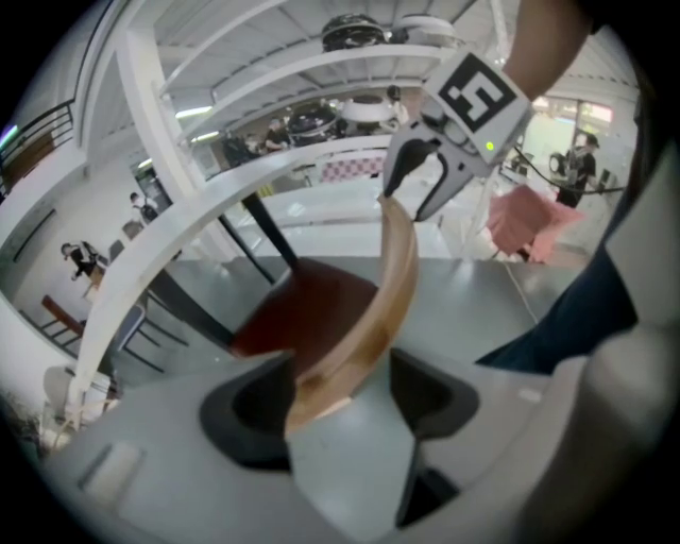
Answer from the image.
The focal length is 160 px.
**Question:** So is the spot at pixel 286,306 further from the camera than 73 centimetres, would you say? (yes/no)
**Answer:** no

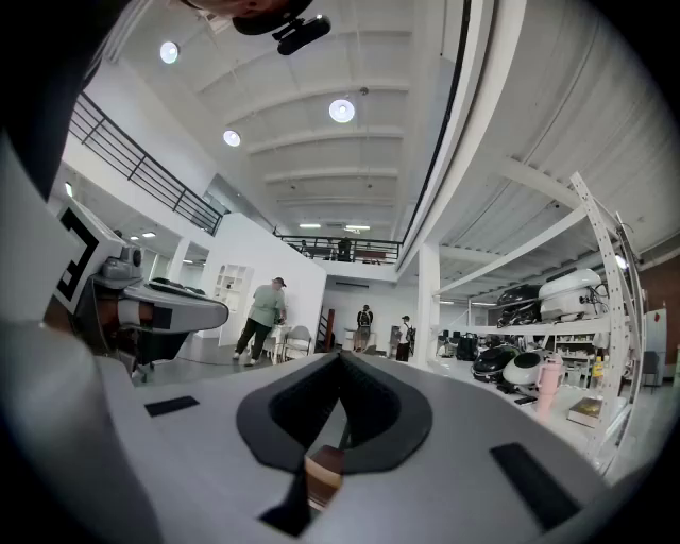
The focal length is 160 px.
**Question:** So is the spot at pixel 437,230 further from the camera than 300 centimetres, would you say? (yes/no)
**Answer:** no

